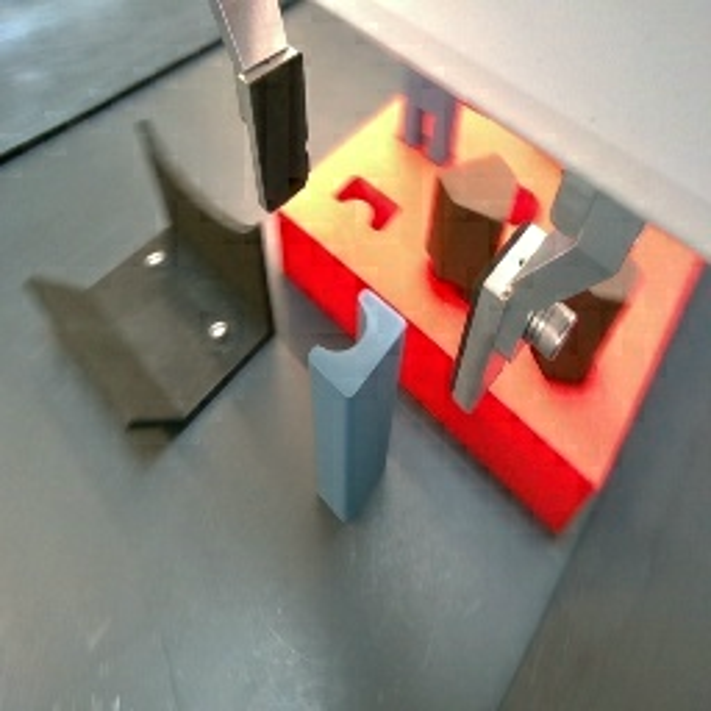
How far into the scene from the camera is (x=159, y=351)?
28.9 cm

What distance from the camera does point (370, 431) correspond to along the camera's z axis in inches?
8.03

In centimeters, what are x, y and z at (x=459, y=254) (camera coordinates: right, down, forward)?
(6.1, -4.1, 23.5)

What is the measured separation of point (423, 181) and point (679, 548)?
0.708 feet

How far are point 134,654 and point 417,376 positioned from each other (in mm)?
189

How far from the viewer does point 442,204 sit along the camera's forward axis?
0.751 feet

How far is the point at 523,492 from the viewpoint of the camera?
24.7 centimetres

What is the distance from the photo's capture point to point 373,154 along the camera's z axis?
1.046 ft

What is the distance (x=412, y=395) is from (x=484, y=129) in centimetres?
17.3

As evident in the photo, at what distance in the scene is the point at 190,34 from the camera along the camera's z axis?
1.546 feet

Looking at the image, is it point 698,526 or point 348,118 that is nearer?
point 698,526

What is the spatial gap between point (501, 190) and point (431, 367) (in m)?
0.08

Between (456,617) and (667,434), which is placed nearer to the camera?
(456,617)

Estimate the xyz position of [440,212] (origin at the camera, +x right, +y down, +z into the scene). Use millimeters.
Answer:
(50, -58, 234)

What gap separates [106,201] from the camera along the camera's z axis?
368mm

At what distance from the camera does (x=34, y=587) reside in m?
0.23

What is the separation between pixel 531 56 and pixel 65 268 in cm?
36.3

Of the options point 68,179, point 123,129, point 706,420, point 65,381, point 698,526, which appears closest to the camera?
point 698,526

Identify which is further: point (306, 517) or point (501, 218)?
point (306, 517)

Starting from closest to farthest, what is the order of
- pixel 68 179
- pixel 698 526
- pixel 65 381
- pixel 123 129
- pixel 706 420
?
1. pixel 698 526
2. pixel 706 420
3. pixel 65 381
4. pixel 68 179
5. pixel 123 129

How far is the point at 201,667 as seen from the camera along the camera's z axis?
212 millimetres

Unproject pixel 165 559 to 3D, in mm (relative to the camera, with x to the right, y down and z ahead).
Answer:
(-99, 84, 235)

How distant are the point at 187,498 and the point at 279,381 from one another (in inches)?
3.07
